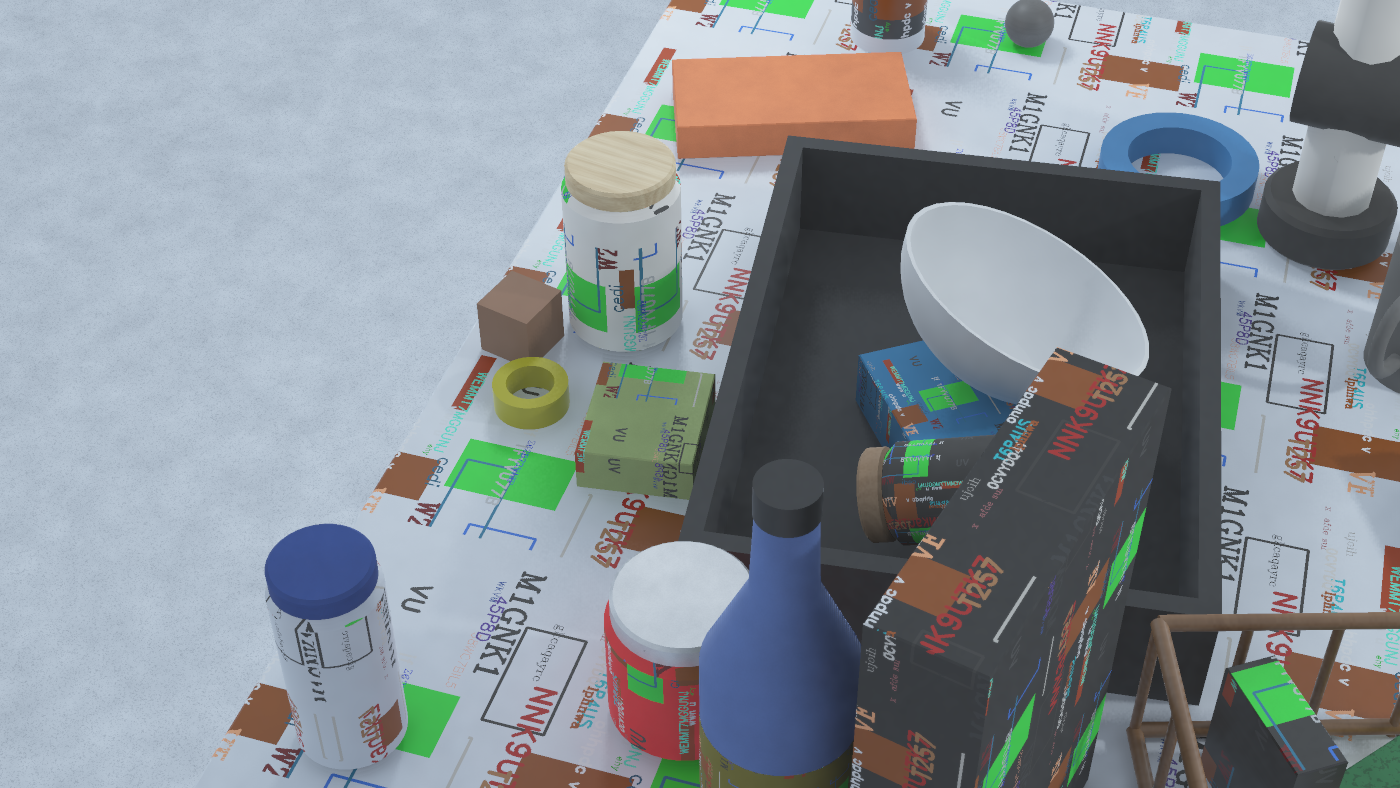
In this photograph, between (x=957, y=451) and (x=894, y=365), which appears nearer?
(x=957, y=451)

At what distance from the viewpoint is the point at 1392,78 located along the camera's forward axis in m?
1.306

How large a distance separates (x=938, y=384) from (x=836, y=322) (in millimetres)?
129

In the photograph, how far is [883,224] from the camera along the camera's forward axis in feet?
4.653

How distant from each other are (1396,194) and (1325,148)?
0.456 feet

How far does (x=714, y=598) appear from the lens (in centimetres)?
105.3

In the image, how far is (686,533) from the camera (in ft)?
3.658

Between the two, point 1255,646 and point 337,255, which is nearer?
point 1255,646

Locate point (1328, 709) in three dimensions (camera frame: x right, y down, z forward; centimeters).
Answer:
(35.5, 17.8, 111.5)

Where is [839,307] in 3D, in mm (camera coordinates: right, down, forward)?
(97, -60, 1370)

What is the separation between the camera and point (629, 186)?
1.254 meters

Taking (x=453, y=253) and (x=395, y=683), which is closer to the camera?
(x=395, y=683)

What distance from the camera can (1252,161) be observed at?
4.781ft

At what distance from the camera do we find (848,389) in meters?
1.308

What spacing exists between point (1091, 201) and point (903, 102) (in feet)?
0.652

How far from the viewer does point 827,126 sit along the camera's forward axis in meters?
1.490

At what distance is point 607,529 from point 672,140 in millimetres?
412

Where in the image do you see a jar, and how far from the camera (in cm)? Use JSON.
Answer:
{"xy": [336, 645], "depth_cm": 101.1}
